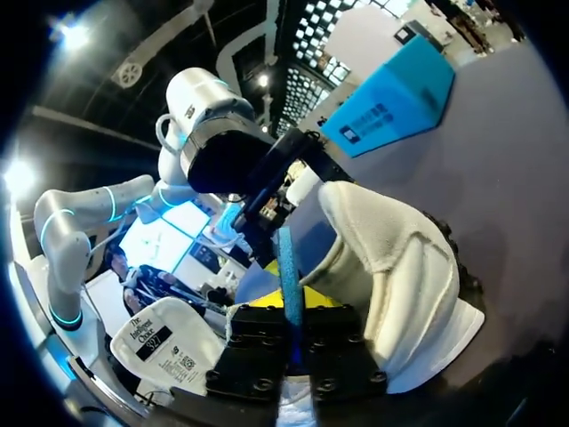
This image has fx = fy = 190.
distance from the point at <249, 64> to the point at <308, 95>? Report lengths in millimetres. 2705 millimeters
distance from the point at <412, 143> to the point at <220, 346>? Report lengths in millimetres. 402 millimeters
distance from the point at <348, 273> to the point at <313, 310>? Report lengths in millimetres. 43 millimeters
